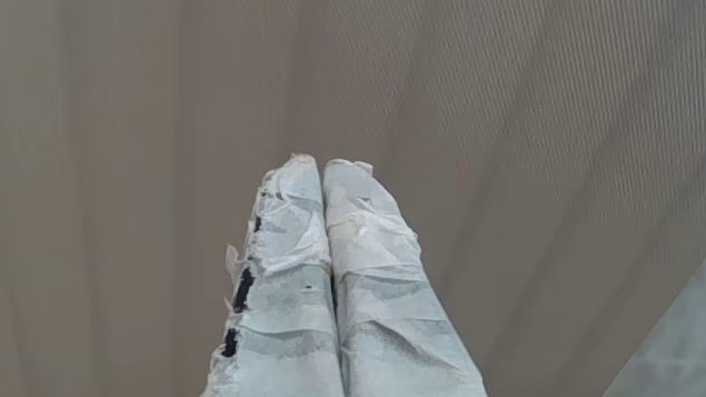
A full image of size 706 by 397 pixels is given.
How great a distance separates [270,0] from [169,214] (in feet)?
0.394

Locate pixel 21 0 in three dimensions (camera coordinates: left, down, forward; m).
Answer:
(0.127, -0.076, 0.267)

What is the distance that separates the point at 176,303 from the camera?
0.384 m

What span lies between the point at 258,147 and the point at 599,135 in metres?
0.146

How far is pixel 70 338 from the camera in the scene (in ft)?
1.316

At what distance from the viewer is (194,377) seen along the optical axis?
0.429 m

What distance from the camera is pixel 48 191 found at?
0.329m

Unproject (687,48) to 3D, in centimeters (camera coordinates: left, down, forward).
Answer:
(-12.8, -5.8, 30.1)

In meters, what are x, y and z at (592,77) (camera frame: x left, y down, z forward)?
(-0.094, -0.048, 0.306)

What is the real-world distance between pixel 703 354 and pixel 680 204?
0.510 feet

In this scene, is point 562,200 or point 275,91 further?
point 562,200

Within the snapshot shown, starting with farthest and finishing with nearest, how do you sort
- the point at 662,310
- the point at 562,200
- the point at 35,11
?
the point at 662,310 > the point at 562,200 > the point at 35,11

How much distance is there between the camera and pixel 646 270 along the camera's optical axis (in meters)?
0.384

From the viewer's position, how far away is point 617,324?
410 millimetres

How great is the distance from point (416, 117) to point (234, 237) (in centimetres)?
10.7

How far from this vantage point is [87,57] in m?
0.284

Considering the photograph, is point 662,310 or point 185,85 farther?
point 662,310

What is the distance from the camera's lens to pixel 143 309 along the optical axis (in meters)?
0.387

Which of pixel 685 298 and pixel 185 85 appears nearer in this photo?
pixel 185 85

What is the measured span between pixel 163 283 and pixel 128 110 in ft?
0.356

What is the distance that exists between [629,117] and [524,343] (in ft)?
0.501

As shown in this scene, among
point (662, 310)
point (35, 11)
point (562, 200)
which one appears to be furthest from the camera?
point (662, 310)

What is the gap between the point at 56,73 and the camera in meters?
0.289
